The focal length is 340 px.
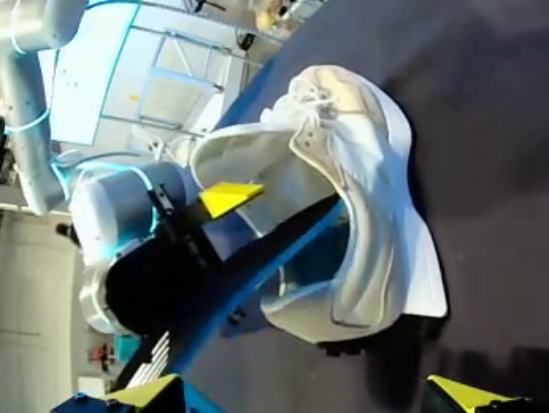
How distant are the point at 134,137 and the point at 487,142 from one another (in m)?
4.650

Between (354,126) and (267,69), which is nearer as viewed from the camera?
(354,126)

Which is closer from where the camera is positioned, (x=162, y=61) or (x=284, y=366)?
(x=284, y=366)

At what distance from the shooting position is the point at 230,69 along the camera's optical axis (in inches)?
129.89

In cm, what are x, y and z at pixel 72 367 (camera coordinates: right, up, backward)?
(-441.4, -318.5, -557.2)

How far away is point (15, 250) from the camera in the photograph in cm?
539.6

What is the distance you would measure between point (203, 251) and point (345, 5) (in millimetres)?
392

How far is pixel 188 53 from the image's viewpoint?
3343 millimetres

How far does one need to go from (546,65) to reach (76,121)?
2.200 meters

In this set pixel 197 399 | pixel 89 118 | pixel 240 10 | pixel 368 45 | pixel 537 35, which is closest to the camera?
pixel 537 35

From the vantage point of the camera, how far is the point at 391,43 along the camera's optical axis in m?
0.316

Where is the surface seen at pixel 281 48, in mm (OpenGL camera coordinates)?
(8, 293, -572)

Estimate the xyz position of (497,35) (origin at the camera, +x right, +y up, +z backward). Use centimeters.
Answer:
(17.2, 14.7, -20.2)

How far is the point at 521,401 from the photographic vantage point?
0.185 ft

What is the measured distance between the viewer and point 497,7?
0.660ft

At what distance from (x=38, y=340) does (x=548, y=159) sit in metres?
7.561

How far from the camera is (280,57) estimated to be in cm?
56.6

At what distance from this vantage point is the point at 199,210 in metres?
0.257

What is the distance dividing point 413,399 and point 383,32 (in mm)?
367

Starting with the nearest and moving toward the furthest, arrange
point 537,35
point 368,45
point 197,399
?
point 537,35, point 368,45, point 197,399

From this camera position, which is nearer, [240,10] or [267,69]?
[267,69]

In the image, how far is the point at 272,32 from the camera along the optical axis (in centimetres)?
234.1

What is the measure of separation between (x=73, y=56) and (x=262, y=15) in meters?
1.362
